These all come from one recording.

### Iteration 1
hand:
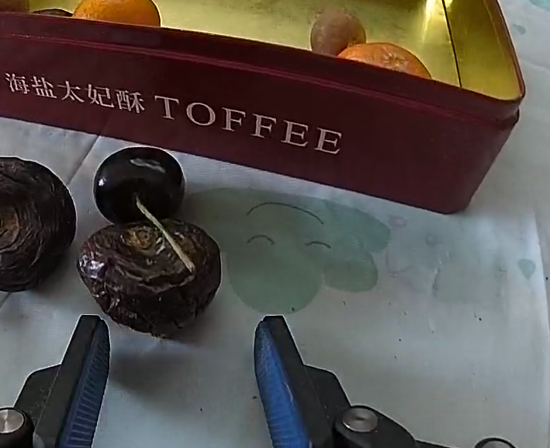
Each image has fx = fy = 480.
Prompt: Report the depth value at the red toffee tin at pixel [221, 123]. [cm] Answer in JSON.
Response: {"answer_cm": 15.0}


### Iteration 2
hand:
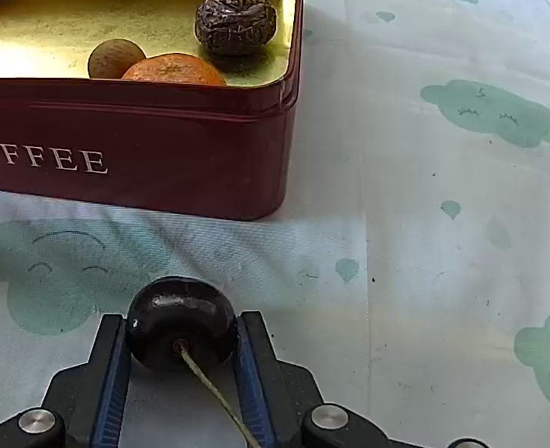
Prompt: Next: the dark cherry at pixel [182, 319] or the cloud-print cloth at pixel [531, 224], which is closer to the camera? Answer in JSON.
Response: {"answer": "dark cherry"}

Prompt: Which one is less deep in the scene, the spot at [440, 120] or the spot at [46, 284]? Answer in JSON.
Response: {"answer": "spot at [46, 284]"}

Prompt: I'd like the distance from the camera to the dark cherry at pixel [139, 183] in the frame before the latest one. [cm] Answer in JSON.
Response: {"answer_cm": 13.3}

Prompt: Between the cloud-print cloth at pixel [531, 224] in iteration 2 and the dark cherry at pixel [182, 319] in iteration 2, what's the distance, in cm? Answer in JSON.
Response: {"answer_cm": 13.6}

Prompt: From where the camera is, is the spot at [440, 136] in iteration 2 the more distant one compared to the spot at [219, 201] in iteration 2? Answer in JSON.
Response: {"answer": true}

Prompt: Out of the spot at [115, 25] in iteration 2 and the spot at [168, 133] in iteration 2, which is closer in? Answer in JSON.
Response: {"answer": "spot at [168, 133] in iteration 2"}

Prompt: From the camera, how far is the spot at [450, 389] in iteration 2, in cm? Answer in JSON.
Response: {"answer_cm": 12.6}

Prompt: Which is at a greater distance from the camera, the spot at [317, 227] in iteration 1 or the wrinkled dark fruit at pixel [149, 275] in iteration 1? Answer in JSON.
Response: {"answer": "spot at [317, 227] in iteration 1"}

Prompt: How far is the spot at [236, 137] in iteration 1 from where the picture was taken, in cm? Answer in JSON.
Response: {"answer_cm": 15.4}

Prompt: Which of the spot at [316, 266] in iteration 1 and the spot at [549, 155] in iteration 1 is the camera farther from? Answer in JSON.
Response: {"answer": "spot at [549, 155] in iteration 1"}

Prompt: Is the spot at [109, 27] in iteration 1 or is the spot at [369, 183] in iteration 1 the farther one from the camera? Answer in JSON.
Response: {"answer": "spot at [369, 183] in iteration 1"}

